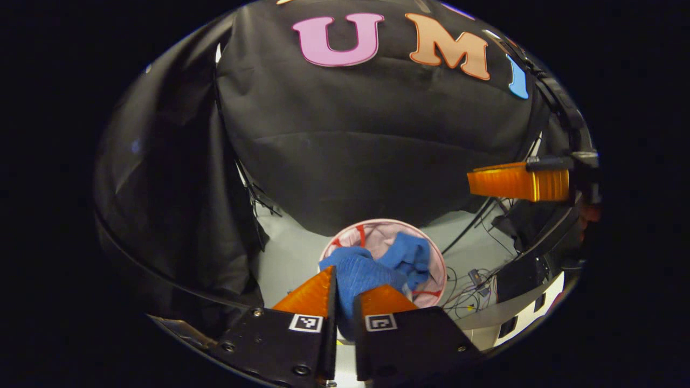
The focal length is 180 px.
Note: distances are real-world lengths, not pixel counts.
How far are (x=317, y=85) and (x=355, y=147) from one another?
10.73 inches

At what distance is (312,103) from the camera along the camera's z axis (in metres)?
0.475

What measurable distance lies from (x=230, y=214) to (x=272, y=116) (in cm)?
48.5

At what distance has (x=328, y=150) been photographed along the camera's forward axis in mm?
572

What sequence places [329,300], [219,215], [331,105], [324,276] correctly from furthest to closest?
[219,215], [331,105], [324,276], [329,300]

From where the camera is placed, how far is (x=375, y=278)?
0.123 m

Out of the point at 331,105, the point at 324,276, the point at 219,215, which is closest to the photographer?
the point at 324,276

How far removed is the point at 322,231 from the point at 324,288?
79.3 centimetres

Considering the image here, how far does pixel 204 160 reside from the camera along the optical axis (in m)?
0.487

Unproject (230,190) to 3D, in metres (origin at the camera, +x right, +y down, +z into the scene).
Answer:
(-0.480, -0.033, 0.613)

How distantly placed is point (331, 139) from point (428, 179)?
41.2 centimetres

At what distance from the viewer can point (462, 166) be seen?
1.874ft

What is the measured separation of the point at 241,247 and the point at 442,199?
0.980 meters

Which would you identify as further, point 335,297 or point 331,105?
point 331,105

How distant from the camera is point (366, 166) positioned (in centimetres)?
60.5

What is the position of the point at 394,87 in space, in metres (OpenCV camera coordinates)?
(0.157, -0.393, 0.421)

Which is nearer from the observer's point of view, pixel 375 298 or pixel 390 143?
pixel 375 298

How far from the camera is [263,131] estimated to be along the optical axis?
537 mm

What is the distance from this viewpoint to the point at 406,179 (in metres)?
0.634

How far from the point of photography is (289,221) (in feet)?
3.123

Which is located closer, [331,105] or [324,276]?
[324,276]

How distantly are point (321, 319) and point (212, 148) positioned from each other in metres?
0.740

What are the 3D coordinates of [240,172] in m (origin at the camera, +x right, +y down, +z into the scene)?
(-0.454, -0.121, 0.643)
